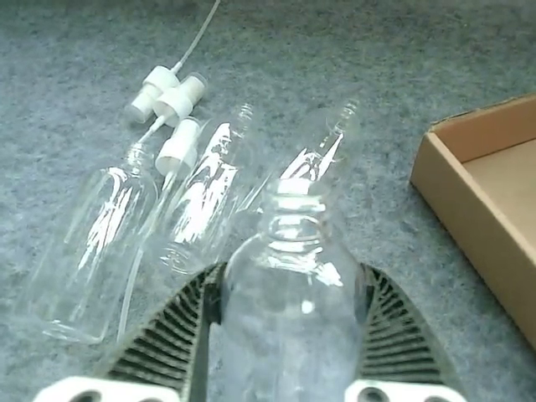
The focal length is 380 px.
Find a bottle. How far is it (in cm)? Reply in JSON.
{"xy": [71, 293], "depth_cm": 20.4}
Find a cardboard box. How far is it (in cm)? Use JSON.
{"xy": [473, 209], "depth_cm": 18.1}
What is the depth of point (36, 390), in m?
0.18
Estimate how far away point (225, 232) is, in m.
0.22
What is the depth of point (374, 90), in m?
0.28
